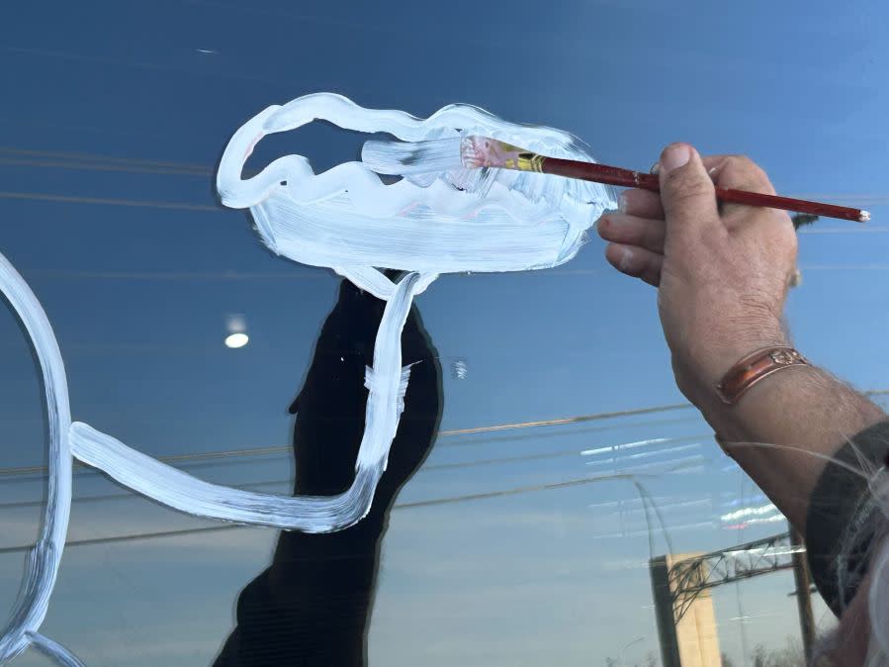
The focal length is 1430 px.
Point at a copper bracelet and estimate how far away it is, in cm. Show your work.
Location: (756, 370)
Edges: (717, 392), (795, 350)
Apparent size = √((795 − 717)² + (392 − 350)²) = 89 px
True size ≈ 5.2 cm
Distance from the camera = focal length × true size / apparent size = 1430 × 5.2 / 89 = 83.6 cm
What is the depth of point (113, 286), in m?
0.830
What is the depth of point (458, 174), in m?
0.922
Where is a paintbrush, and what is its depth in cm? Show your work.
Location: (559, 167)
Edges: (365, 143), (867, 215)
Apparent size = √((867 − 365)² + (215 − 143)²) = 507 px
True size ≈ 32.4 cm
Distance from the camera = focal length × true size / apparent size = 1430 × 32.4 / 507 = 91.4 cm
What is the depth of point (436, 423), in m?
0.905
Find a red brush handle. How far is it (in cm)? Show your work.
Location: (722, 193)
Edges: (541, 163), (867, 217)
Apparent size = √((867 − 541)² + (217 − 163)²) = 330 px
True size ≈ 20.9 cm
Distance from the camera = focal length × true size / apparent size = 1430 × 20.9 / 330 = 90.6 cm
